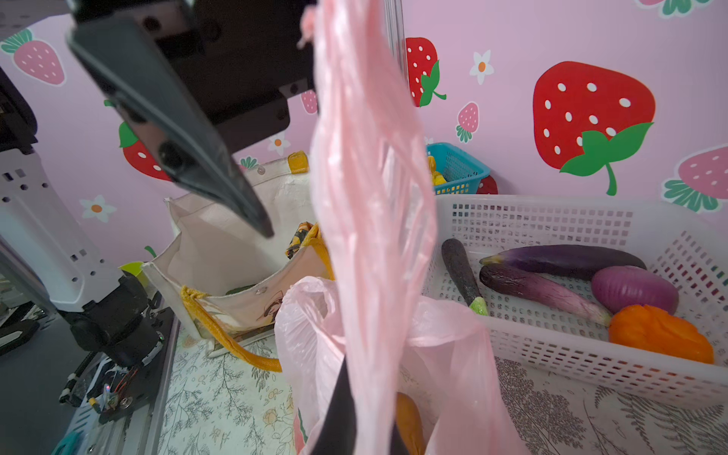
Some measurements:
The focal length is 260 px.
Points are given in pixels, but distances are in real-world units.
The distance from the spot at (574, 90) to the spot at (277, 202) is 552 mm.
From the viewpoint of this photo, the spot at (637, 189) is 396 mm away.
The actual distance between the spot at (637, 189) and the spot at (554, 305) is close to 230 mm.
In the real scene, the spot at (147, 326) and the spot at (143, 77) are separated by 509 mm, point to point.
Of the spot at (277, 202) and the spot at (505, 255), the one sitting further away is the spot at (277, 202).
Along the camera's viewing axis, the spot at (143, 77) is 80 mm out.
